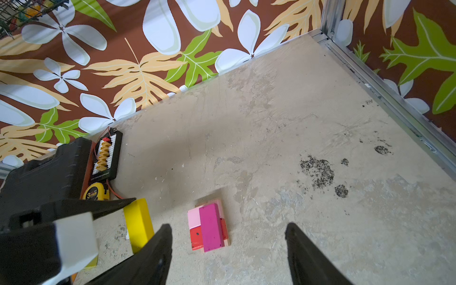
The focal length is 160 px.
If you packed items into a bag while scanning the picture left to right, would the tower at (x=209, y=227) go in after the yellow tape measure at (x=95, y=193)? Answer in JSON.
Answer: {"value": "yes"}
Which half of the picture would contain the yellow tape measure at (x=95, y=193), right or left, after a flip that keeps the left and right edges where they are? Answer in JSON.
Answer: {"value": "left"}
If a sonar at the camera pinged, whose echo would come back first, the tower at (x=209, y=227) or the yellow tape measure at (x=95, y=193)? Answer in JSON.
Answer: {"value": "the tower"}
